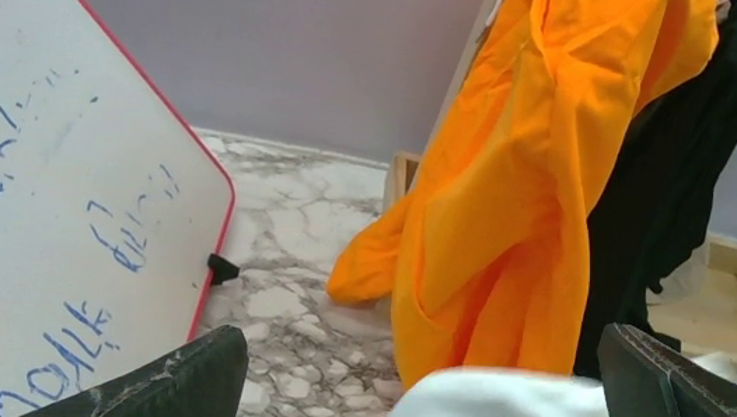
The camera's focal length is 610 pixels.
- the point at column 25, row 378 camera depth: 39.2 cm.
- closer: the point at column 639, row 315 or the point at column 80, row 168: The point at column 80, row 168.
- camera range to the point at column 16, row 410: 38.0 cm.
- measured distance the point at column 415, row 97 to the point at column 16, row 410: 54.6 cm.
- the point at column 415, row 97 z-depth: 77.7 cm.
